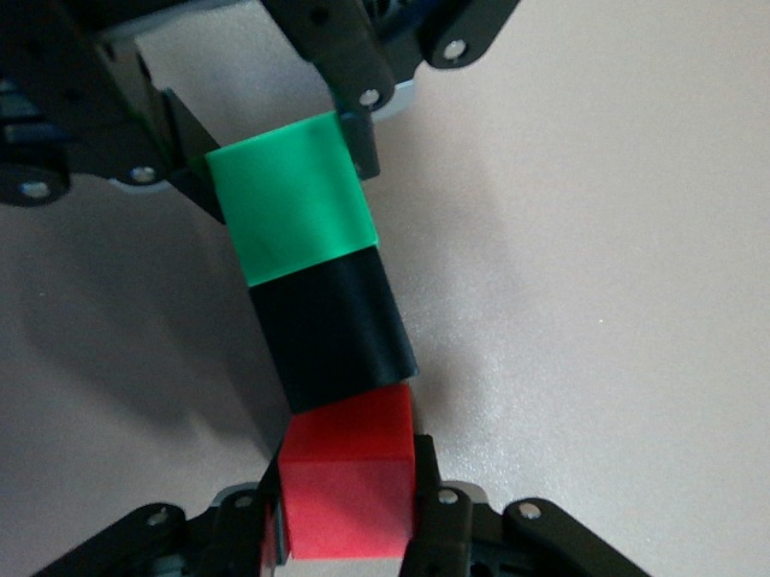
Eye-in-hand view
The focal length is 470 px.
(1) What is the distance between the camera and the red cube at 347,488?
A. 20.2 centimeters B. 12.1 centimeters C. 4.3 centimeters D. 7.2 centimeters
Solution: B.
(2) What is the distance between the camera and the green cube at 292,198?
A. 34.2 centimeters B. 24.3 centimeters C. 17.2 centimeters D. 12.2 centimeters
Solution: D.
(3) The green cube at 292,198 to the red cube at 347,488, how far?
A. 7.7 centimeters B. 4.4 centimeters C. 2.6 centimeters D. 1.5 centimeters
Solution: A.
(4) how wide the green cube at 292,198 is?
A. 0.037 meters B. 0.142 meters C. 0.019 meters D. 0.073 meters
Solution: A.
